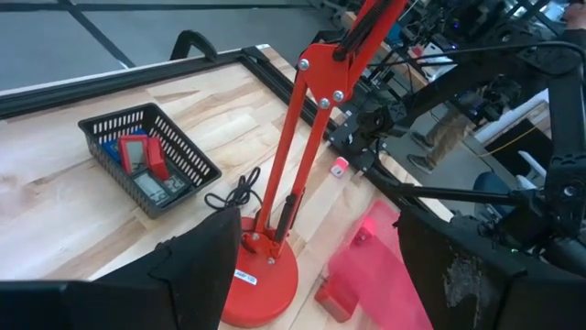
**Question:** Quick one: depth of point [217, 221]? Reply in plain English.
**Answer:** The scene depth at point [217, 221] is 9.0 centimeters.

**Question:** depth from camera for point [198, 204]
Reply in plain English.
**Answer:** The distance between the camera and point [198, 204] comes out to 44.3 centimeters.

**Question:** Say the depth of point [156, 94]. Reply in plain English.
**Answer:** The camera is separated from point [156, 94] by 53.6 centimeters.

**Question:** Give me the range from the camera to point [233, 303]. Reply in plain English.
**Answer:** Along the camera's viewing axis, point [233, 303] is 35.8 centimeters out.

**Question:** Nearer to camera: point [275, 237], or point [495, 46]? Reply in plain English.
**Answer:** Between point [275, 237] and point [495, 46], the lens is nearest to point [275, 237].

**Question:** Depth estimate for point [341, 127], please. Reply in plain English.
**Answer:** The z-distance from the camera to point [341, 127] is 78.3 centimeters.

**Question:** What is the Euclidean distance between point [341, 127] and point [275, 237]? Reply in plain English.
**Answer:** Point [341, 127] and point [275, 237] are 49.5 centimeters apart.

